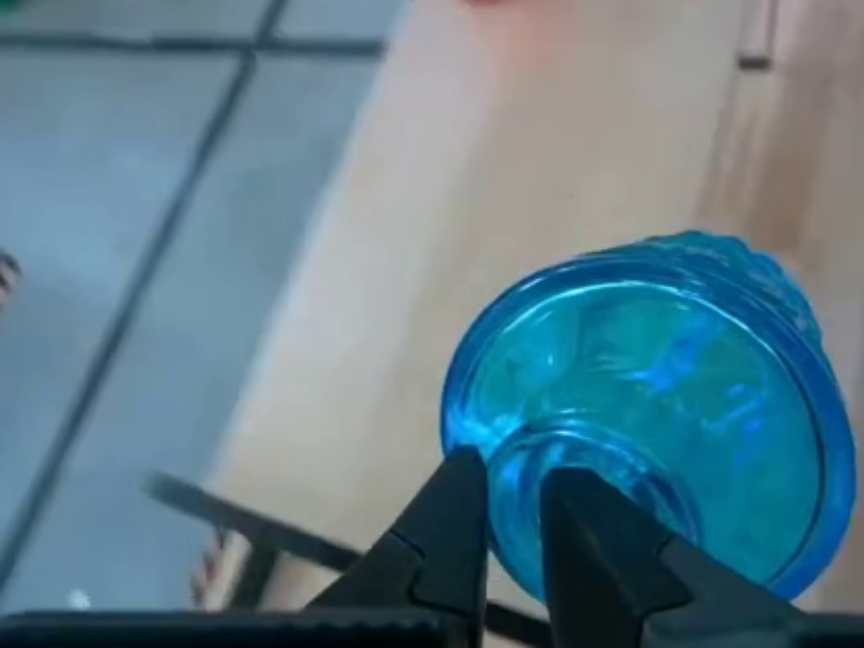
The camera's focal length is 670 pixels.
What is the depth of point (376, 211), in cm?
35.4
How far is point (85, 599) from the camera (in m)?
1.529
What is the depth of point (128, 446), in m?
1.651
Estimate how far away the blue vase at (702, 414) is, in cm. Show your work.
True size ≈ 6.4 cm
Edge pixels: (442, 414), (844, 414)
Apparent size = 844 - 442 = 402 px
Distance = focal length · true size / apparent size = 670 · 6.4 / 402 = 10.7 cm
